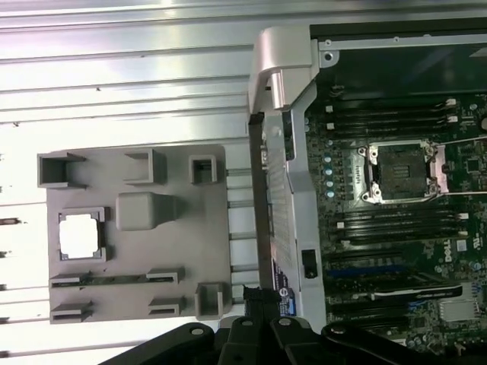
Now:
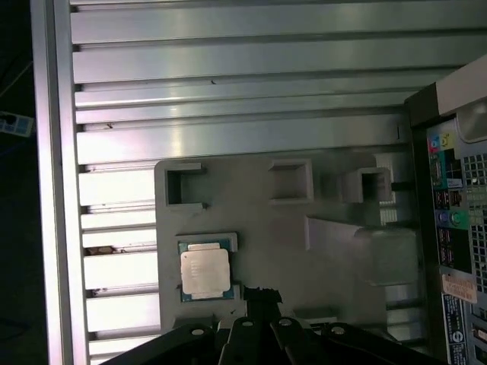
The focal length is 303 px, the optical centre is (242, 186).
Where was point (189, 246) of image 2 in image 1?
[67, 217]
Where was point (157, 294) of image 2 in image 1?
[47, 255]
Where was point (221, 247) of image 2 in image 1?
[91, 217]
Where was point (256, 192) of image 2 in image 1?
[125, 175]
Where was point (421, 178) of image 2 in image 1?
[255, 164]
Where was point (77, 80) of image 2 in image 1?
out of view
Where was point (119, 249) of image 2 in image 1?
[22, 221]
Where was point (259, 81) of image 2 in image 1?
[133, 89]
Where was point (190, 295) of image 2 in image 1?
[67, 255]
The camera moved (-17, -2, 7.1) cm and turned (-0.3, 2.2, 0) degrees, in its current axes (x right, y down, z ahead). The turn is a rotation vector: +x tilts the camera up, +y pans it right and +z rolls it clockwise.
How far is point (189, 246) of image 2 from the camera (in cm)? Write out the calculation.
Same point in image 1: (67, 217)
Lens distortion: small
Without the rotation = (67, 217) rotated by (0.3, -2.2, 0) degrees = (51, 216)
Shift in x = 51 - 189 = -138 px
Pixels from centre = 51 - 242 = -191 px
Depth = (focal length * move right - pixels from centre * move ahead) / shift = (303 * (-17) - (-191) * 7.1) / (-138) = (-5151 - (-1356.1)) / (-138) = -3794.9 / (-138) = 27.5 cm
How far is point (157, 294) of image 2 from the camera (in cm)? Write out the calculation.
Same point in image 1: (47, 255)
Lens distortion: small
Without the rotation = (47, 255) rotated by (0.3, -2.2, 0) degrees = (30, 255)
Shift in x = 30 - 157 = -127 px
Pixels from centre = 30 - 242 = -212 px
Depth = (focal length * move right - pixels from centre * move ahead) / shift = (303 * (-17) - (-212) * 7.1) / (-127) = (-5151 - (-1505.2)) / (-127) = -3645.8 / (-127) = 28.7 cm
